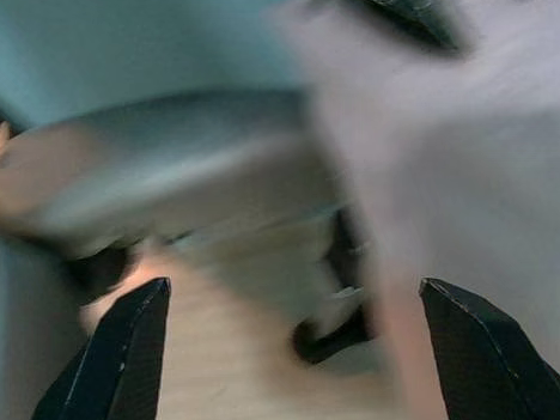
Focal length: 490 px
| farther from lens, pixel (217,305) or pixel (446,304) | Pixel (217,305). |
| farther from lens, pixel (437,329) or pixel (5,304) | Pixel (5,304). |
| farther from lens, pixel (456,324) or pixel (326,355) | Pixel (326,355). |
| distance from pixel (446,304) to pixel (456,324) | 0.2 inches. |
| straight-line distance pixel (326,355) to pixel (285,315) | 3.7 inches. |
